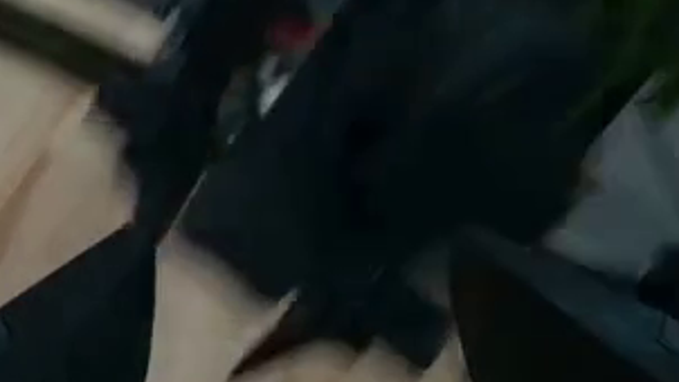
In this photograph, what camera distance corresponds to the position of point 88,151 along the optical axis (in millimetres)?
701

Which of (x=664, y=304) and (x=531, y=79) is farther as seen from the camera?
(x=664, y=304)

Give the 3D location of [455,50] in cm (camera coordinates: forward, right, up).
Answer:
(21.1, 3.2, 4.0)

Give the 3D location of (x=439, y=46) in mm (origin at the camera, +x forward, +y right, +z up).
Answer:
(216, 29, 43)

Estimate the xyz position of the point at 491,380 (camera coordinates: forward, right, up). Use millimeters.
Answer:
(99, 19, -24)

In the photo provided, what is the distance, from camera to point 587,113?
211 millimetres

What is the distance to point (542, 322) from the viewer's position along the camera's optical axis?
85 millimetres

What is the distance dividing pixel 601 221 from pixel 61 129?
2549mm

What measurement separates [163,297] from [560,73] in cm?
48.4

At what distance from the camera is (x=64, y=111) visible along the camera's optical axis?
2.373ft

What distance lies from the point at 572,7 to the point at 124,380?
21.2cm

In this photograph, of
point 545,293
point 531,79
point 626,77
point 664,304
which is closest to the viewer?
point 545,293

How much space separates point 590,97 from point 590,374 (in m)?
0.14

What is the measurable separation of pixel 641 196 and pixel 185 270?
9.664 ft

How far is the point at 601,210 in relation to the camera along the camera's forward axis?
297.6 cm

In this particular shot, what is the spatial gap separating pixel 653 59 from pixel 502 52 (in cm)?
40.8

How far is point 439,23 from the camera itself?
22.3 centimetres

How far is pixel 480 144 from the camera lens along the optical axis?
0.21m

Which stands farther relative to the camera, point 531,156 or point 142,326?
point 531,156

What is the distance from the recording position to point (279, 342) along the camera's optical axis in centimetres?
34.0

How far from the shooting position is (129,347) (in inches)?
3.43

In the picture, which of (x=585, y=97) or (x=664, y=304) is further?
(x=664, y=304)

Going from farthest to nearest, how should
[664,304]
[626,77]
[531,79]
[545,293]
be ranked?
[664,304]
[626,77]
[531,79]
[545,293]
